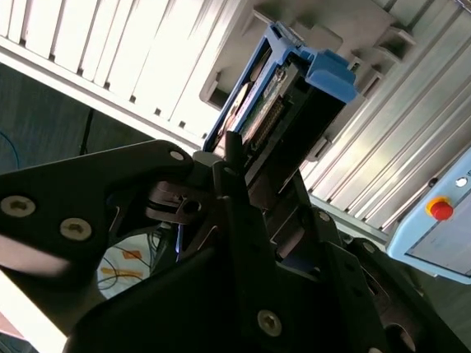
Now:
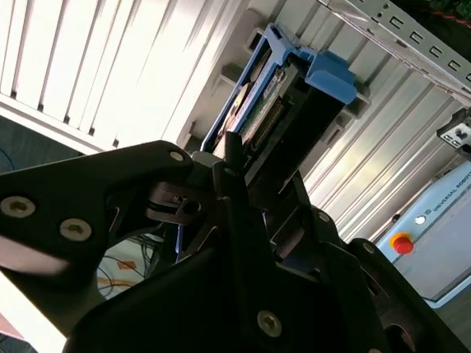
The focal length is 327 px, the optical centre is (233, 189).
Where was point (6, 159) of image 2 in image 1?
[9, 144]
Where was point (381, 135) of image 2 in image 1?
[422, 87]
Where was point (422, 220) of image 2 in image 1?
[463, 182]
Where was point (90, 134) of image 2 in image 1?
[106, 88]
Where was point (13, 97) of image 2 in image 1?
[22, 45]
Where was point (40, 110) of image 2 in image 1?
[52, 60]
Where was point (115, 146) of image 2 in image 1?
[132, 101]
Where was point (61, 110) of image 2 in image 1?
[74, 62]
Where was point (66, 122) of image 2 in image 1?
[79, 74]
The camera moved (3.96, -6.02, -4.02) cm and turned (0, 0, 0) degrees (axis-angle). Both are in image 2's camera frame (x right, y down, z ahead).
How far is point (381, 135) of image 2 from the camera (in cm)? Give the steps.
Match in image 1: (422, 87)
Lens distortion: small
Corrected for the turn = (422, 87) rotated by (0, 0, 0) degrees = (422, 87)
Disparity in y = 87 - 135 = -48 px
Pixels from centre = 87 - 189 = -102 px
Depth = (focal length * move down - pixels from centre * move ahead) / disparity = (327 * (-6.02) - (-102) * (-4.02)) / (-48) = (-1968.54 - 410.04) / (-48) = -2378.58 / (-48) = 49.6 cm
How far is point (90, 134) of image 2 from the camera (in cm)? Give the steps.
Match in image 1: (106, 88)
Lens distortion: small
Corrected for the turn = (106, 88) rotated by (0, 0, 0) degrees = (106, 88)
Disparity in y = 88 - 134 = -46 px
Pixels from centre = 88 - 189 = -101 px
Depth = (focal length * move down - pixels from centre * move ahead) / disparity = (327 * (-6.02) - (-101) * (-4.02)) / (-46) = (-1968.54 - 406.02) / (-46) = -2374.56 / (-46) = 51.6 cm
